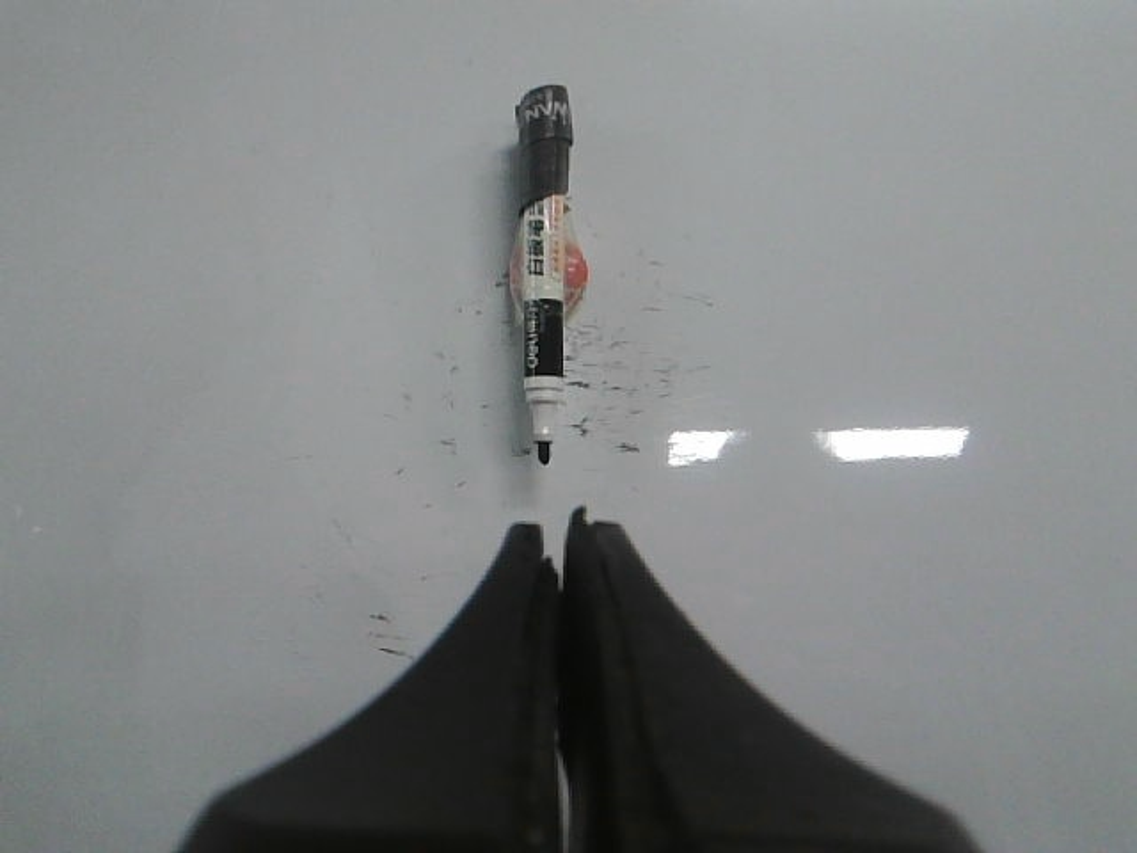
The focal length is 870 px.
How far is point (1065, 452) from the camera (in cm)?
32.5
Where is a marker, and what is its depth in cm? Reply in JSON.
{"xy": [546, 267], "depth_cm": 31.3}
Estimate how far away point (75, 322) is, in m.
0.344
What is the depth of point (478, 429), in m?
0.333
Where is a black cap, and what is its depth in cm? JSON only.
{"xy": [542, 114], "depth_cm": 31.6}
